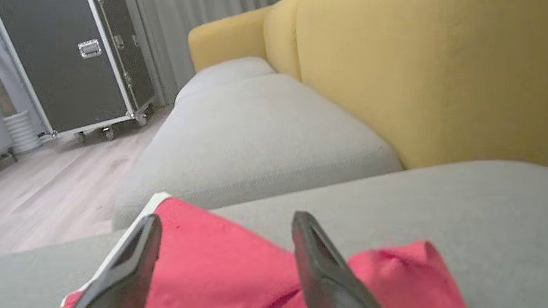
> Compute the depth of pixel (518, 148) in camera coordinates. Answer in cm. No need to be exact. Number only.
56
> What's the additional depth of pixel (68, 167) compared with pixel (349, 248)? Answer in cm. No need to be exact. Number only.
176
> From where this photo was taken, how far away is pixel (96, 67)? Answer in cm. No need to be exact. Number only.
231
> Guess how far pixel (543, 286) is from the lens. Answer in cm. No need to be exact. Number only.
23
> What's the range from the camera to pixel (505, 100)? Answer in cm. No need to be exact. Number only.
53
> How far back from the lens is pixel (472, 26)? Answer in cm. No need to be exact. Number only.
50
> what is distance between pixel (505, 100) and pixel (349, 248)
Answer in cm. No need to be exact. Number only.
39
